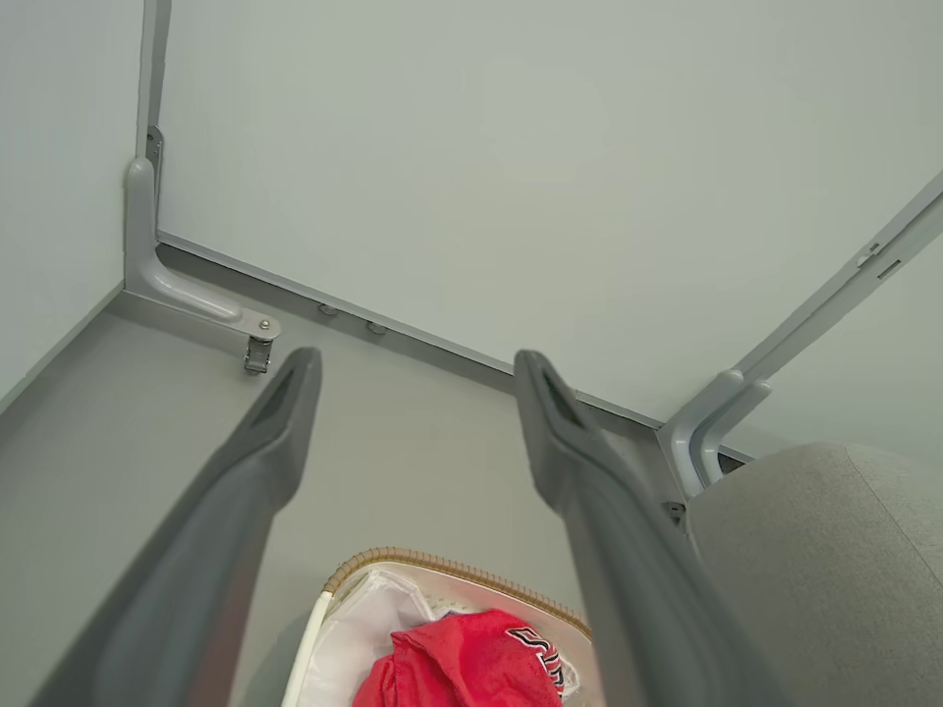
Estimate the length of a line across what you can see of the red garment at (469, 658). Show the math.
Actual size ≈ 16.3 cm
Opposite edges: (381, 658), (559, 658)
Size in the image = 559 - 381 = 178 px
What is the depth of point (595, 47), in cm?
52.5
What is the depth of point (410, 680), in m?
0.385
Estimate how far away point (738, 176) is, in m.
0.600
